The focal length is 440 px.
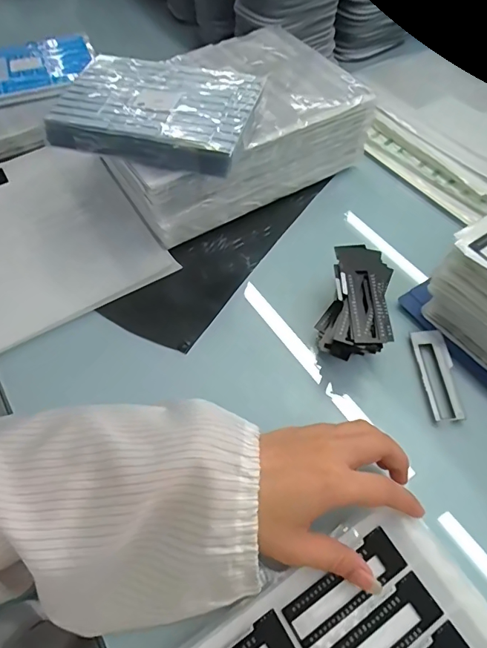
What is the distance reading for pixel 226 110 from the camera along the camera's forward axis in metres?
0.392

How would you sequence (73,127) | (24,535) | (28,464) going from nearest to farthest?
1. (24,535)
2. (28,464)
3. (73,127)

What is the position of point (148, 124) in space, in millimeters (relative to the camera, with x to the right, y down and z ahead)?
(-86, -181, 393)

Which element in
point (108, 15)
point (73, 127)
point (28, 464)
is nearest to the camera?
point (28, 464)

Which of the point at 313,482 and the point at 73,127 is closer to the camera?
the point at 313,482

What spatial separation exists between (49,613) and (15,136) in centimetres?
49.7

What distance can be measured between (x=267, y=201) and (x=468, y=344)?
25.5cm

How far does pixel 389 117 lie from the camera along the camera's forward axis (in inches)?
21.46

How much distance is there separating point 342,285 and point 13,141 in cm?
42.9

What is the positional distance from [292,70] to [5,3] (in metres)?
0.703

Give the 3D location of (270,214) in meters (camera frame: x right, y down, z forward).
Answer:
(0.031, -0.127, 0.504)

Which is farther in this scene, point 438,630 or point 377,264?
point 377,264

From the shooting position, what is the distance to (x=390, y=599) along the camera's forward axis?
0.282m

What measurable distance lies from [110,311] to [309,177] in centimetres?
26.8

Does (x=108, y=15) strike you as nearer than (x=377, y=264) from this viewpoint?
No

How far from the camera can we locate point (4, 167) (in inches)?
20.81

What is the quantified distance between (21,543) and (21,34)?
1.015 m

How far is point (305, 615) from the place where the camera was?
0.909 ft

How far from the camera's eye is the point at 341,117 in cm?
45.5

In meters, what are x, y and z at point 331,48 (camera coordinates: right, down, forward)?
(0.124, -0.390, 0.615)

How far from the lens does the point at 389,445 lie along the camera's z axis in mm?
301

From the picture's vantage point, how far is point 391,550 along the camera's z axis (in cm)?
29.7

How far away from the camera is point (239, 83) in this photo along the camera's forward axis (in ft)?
1.384
